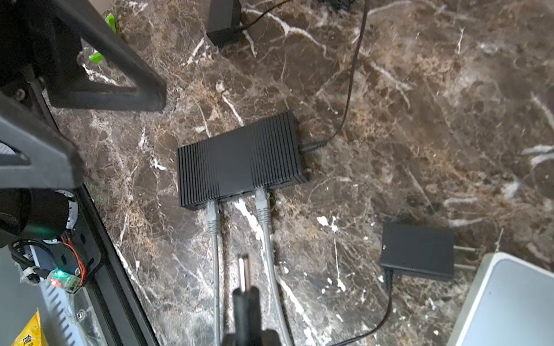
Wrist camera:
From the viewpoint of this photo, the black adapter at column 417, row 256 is 9.2 inches away.
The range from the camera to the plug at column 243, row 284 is 3.3 inches.
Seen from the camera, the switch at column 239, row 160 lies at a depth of 11.8 inches.
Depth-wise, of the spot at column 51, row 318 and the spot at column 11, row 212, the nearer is the spot at column 11, row 212.
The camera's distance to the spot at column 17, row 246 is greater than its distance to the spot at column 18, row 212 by 3.7 inches.
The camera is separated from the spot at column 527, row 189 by 9.6 inches.
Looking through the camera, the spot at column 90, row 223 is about 14.7 inches away.
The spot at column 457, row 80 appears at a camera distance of 11.1 inches.
